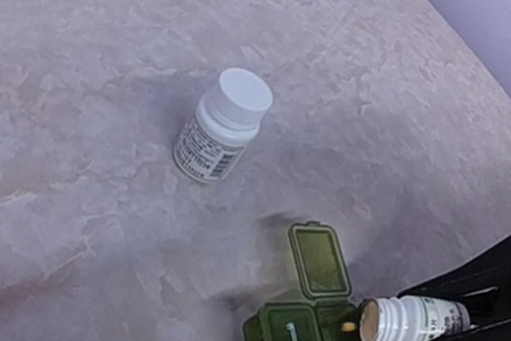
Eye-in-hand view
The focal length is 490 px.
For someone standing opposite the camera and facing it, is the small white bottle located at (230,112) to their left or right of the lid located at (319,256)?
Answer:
right
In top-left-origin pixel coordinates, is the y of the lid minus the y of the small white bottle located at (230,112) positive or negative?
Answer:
positive
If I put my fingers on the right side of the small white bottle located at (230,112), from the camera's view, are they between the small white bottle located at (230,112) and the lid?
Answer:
yes
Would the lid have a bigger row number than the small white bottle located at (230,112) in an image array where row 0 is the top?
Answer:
yes
